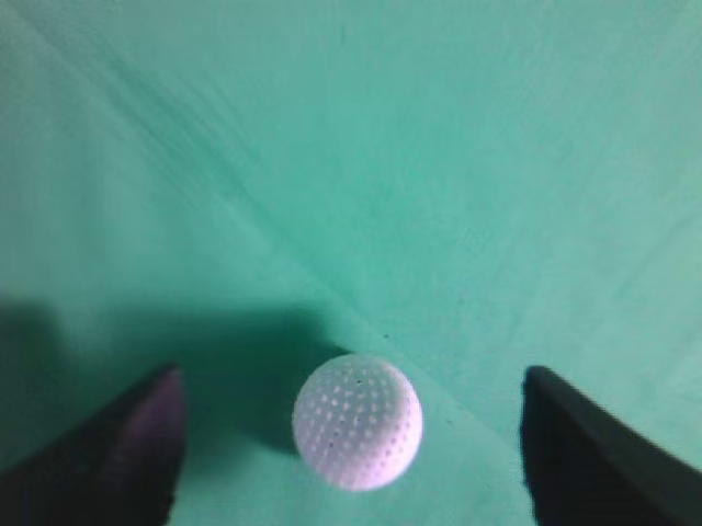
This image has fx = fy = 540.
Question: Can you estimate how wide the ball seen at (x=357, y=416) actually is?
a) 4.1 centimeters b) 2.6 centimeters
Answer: a

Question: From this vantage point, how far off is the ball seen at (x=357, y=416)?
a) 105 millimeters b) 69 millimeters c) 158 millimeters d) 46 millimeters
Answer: c

